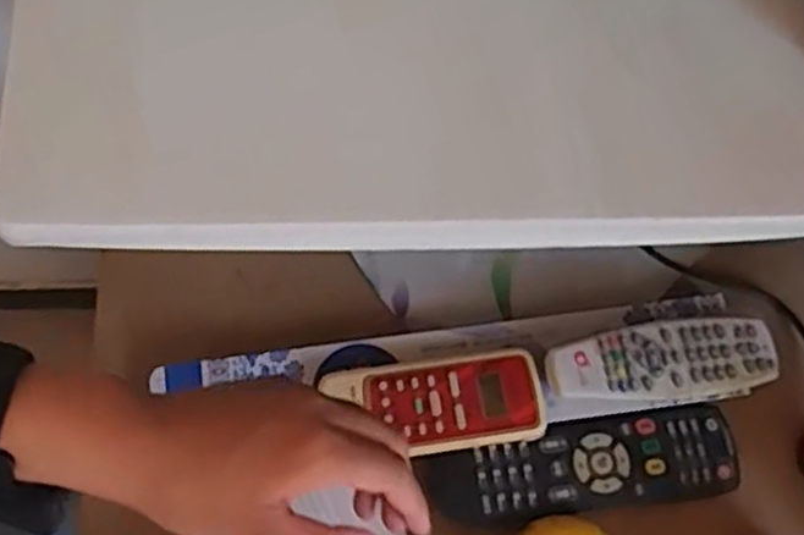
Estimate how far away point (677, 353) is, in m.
0.504
